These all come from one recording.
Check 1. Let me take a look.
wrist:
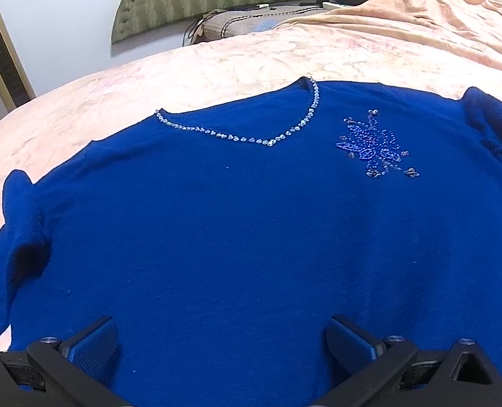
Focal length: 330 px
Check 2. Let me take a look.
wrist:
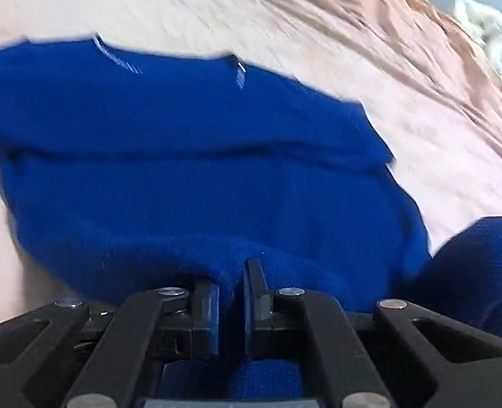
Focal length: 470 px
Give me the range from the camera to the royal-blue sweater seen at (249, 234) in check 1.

That's 19.7 cm.

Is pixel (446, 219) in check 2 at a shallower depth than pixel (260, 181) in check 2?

nope

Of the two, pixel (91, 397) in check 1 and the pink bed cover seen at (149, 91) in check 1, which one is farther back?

Probably the pink bed cover seen at (149, 91) in check 1.

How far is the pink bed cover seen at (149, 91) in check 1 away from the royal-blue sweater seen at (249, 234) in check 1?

Around 34.8 cm.

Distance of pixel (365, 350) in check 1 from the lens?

It's roughly 9.5 cm from the lens.

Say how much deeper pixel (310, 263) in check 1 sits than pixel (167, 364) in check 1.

Approximately 3.6 cm.

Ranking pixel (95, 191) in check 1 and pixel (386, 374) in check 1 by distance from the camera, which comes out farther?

Pixel (95, 191) in check 1 is further away.

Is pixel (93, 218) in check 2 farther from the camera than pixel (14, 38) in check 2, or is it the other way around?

That's pixel (14, 38) in check 2.

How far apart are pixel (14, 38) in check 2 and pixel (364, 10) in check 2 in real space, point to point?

Straight line: 77.2 cm.

